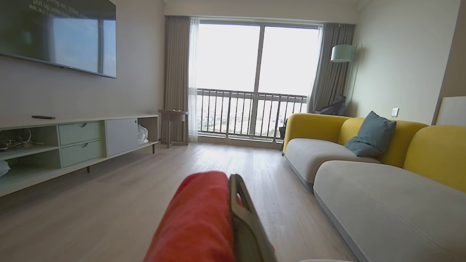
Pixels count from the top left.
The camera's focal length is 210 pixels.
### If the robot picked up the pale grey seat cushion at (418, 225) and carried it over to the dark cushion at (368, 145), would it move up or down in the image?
up

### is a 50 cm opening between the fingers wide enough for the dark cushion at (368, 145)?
Yes

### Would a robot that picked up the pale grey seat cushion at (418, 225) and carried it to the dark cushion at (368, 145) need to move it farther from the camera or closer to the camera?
farther

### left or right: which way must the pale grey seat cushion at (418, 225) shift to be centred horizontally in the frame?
left

